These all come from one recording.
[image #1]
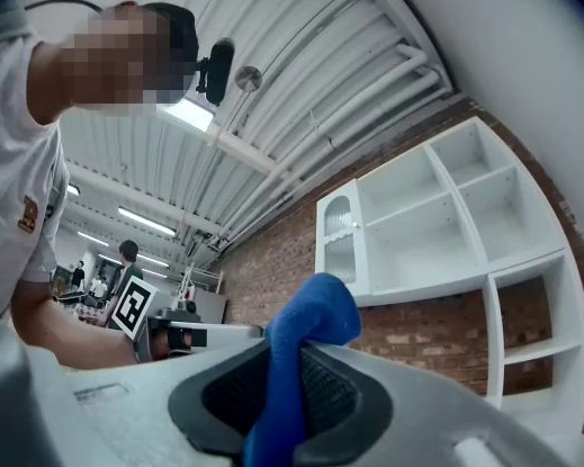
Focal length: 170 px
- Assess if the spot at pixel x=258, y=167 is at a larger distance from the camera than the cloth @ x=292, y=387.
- Yes.
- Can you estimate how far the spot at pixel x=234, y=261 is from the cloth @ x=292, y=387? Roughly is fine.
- About 11 feet.
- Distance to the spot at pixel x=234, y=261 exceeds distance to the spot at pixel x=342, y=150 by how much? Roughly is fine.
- About 5 feet.
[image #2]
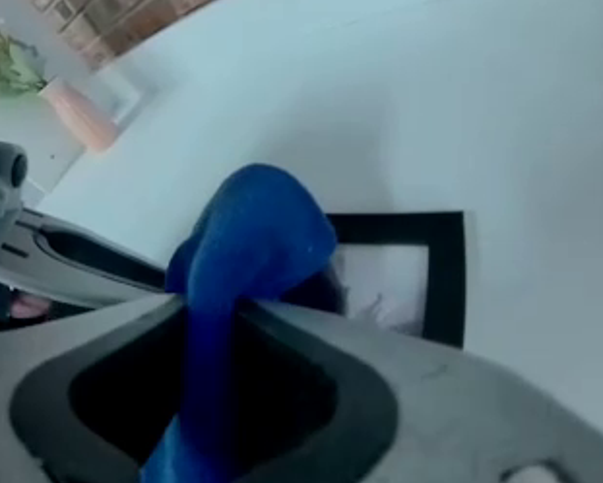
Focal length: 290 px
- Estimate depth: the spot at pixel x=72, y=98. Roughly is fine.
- About 1 foot.
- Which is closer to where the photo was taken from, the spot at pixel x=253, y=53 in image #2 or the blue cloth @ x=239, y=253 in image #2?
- The blue cloth @ x=239, y=253 in image #2.
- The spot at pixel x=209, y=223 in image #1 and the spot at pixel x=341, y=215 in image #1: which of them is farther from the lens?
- The spot at pixel x=209, y=223 in image #1.
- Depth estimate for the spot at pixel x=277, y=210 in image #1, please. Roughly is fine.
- About 8 feet.
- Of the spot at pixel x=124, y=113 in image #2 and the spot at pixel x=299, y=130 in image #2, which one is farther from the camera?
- The spot at pixel x=124, y=113 in image #2.
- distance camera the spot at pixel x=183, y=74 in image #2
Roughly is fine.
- About 1 foot.
